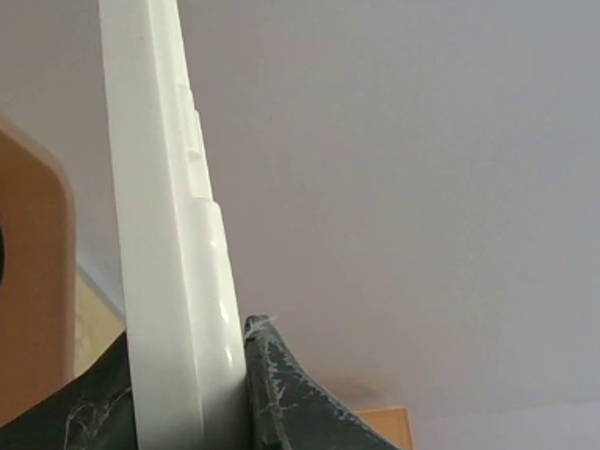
- Which one is deeper in the image, the surface at 41,410 or the surface at 65,116?
(1) the surface at 65,116
(2) the surface at 41,410
- 1
- Would you say the surface at 317,303 lies more than 40 cm from where the camera is?
(1) Yes
(2) No
- 1
- which is nearer, the surface at 497,5 or the surface at 8,245
(1) the surface at 497,5
(2) the surface at 8,245
- 2
- How far does the camera sit from the surface at 232,256?
(1) 32.6 cm
(2) 70.5 cm
(3) 15.1 cm
(4) 7.0 cm
- 2
- Along the viewing direction, how far away is the surface at 130,330?
(1) 10.0 cm
(2) 29.2 cm
(3) 17.1 cm
- 1
- How far from the surface at 65,116 is the surface at 497,5?
(1) 19.5 cm
(2) 34.4 cm
(3) 60.8 cm
- 2
